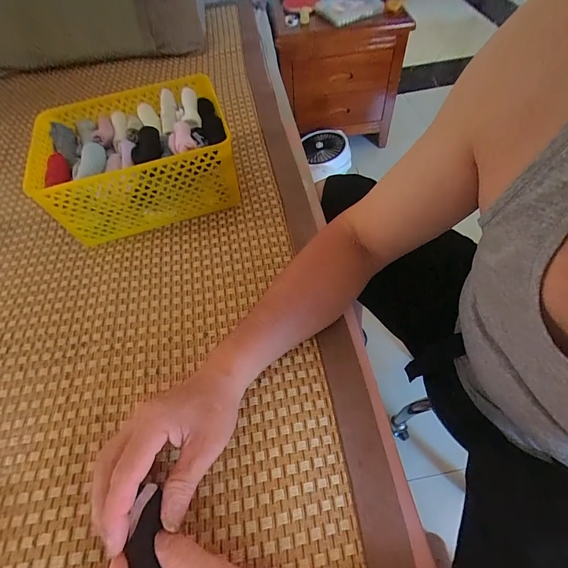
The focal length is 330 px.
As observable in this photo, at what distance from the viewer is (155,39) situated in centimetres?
77.7

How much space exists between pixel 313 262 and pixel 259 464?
22.5cm

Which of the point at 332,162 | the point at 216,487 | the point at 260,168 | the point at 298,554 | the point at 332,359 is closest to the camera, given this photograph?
the point at 298,554

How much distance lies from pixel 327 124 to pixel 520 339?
3.964ft

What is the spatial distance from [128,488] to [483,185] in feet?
1.26

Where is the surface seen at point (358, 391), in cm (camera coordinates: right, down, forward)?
(8.8, 12.6, 38.4)

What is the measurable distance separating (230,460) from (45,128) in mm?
549

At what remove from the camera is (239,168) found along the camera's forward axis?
56.8cm

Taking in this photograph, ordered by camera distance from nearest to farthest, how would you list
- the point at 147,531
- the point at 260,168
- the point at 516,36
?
the point at 516,36, the point at 147,531, the point at 260,168

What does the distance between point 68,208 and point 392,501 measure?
52.2 centimetres

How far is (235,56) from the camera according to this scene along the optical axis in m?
0.77

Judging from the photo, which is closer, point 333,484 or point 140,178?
point 333,484

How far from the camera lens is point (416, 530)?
31.3cm

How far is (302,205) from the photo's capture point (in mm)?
540

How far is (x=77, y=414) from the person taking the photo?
36.2 centimetres

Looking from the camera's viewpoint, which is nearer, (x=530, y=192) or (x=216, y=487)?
(x=530, y=192)

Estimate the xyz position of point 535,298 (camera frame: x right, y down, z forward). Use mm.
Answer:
(195, 11, 254)

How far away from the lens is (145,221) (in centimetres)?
49.8

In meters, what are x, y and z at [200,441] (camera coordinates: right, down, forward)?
(-0.073, 0.137, 0.285)

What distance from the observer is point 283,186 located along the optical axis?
0.54 meters

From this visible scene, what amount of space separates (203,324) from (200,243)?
130 mm

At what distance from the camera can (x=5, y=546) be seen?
0.30 m

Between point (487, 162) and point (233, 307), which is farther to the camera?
point (233, 307)
